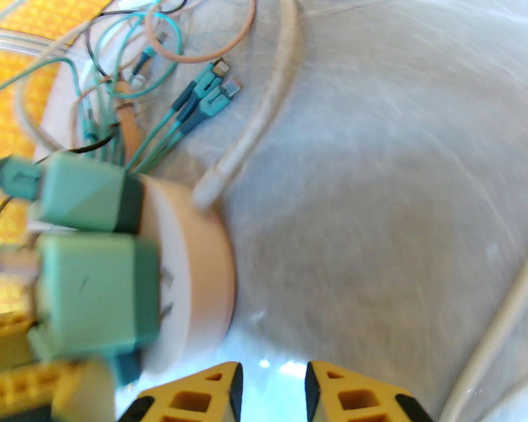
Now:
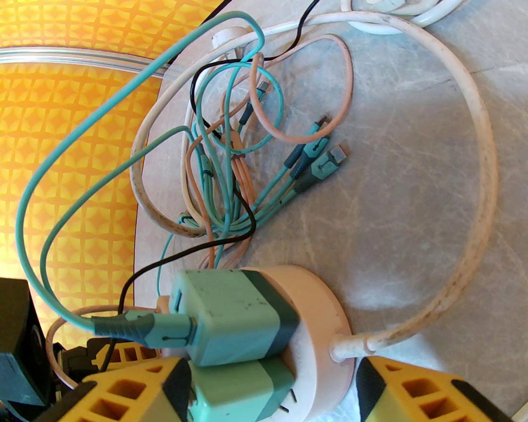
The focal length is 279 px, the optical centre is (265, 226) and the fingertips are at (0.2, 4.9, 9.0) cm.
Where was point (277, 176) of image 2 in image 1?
[163, 118]
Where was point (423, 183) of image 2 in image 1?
[330, 91]
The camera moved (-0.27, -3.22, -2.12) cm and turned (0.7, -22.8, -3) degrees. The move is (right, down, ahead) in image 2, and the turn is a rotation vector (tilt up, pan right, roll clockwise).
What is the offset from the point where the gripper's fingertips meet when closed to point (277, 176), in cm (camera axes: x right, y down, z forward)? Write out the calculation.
Match in image 1: (163, 118)
Lens distortion: too large to triangulate
Depth by eye ≈ 17.1 cm
Right of the camera = (x - centre x) × depth / focal length = (277 - 265) × 17.1 / 279 = 0.7 cm
Down from the camera = (y - centre y) × depth / focal length = (176 - 226) × 17.1 / 279 = -3.1 cm
Offset = (right, down, depth) - fingertips = (0.7, -3.1, 17.1) - (0.2, 4.9, 9.0) = (0.5, -8.0, 8.1) cm
Between the fingers? no
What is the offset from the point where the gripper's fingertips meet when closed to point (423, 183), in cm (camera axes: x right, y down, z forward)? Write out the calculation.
Match in image 1: (330, 91)
Lens distortion: too large to triangulate
Depth by eye ≈ 10.2 cm
Right of the camera ≈ 6.7 cm
Down from the camera ≈ -1.9 cm
Offset = (right, down, depth) - fingertips = (6.7, -1.9, 10.2) - (0.2, 4.9, 9.0) = (6.5, -6.8, 1.2) cm
Between the fingers? no
